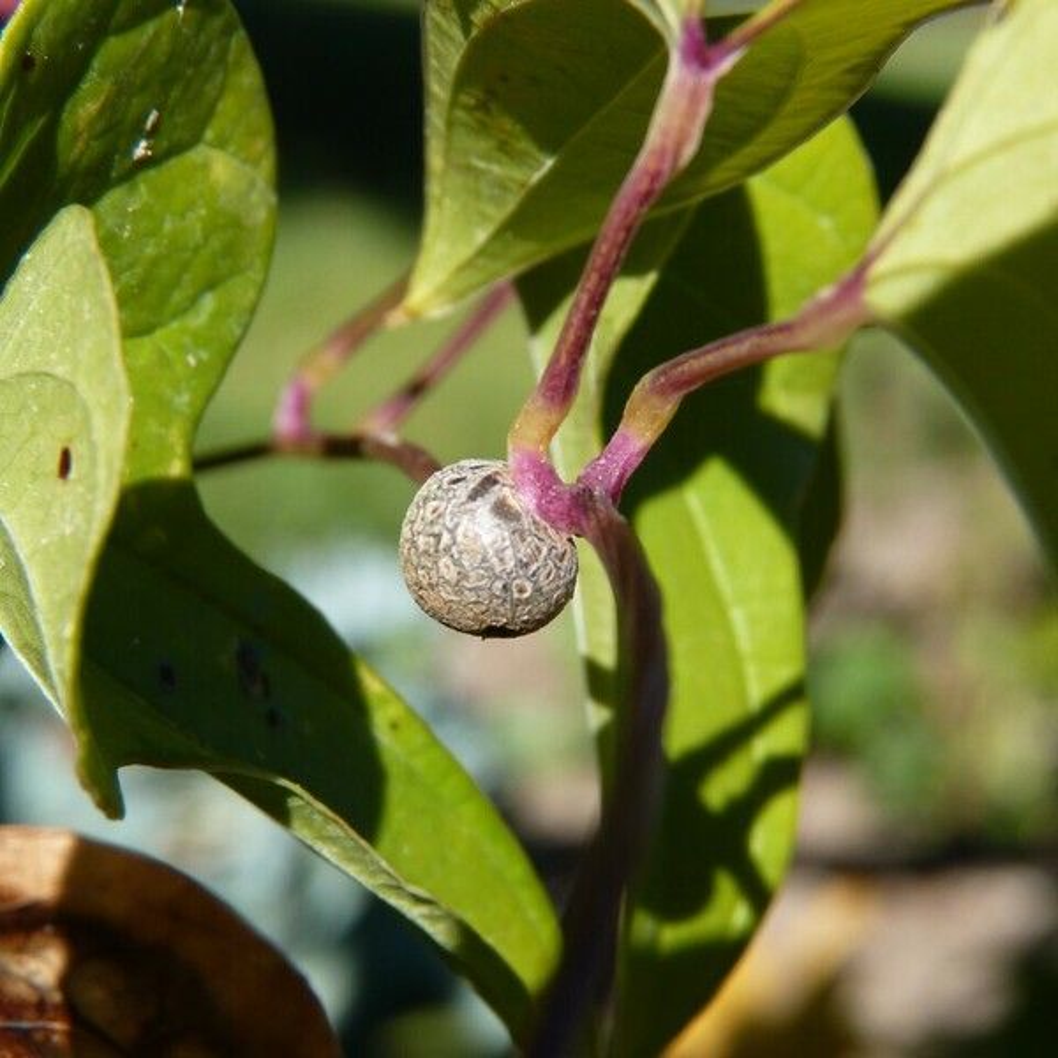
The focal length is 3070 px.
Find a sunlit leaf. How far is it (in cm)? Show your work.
Pixel: (718, 554)
Endpoints: (655, 1048), (760, 173)
Apparent span = sqrt((760 - 655)**2 + (1048 - 173)**2) = 881 px
Actual span ~ 6.0 cm
Depth = focal length * actual span / apparent span = 3070 * 6.0 / 881 = 20.9 cm
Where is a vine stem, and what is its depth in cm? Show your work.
Pixel: (621, 226)
Endpoints: (526, 448), (702, 29)
Apparent span = sqrt((702 - 526)**2 + (448 - 29)**2) = 454 px
Actual span ~ 2.4 cm
Depth = focal length * actual span / apparent span = 3070 * 2.4 / 454 = 16.2 cm
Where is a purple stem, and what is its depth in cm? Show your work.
Pixel: (716, 364)
Endpoints: (579, 480), (868, 265)
Apparent span = sqrt((868 - 579)**2 + (480 - 265)**2) = 360 px
Actual span ~ 1.9 cm
Depth = focal length * actual span / apparent span = 3070 * 1.9 / 360 = 16.2 cm
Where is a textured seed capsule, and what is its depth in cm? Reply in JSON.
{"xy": [484, 554], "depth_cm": 15.6}
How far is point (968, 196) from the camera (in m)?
0.167
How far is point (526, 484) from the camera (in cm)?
15.8
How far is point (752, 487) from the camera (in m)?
0.211
